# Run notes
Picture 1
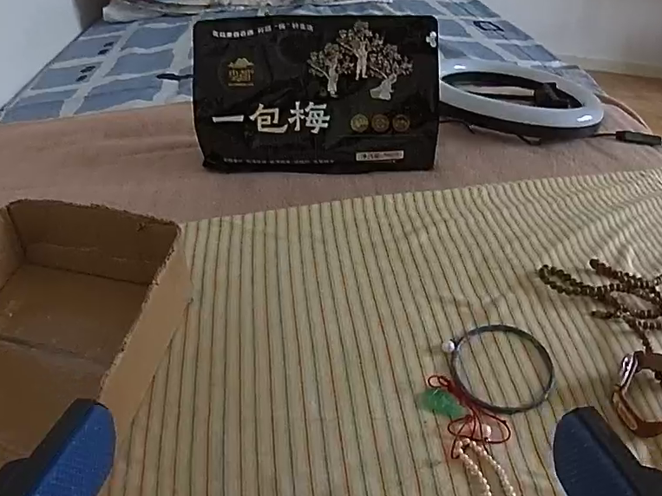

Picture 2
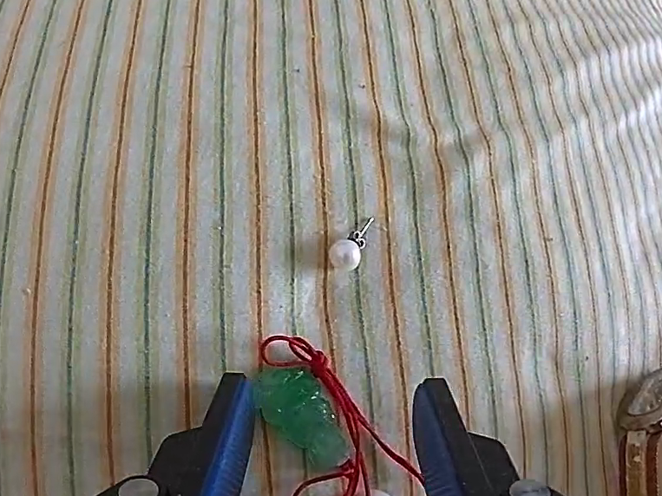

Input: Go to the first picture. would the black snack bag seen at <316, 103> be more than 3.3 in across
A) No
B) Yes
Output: B)
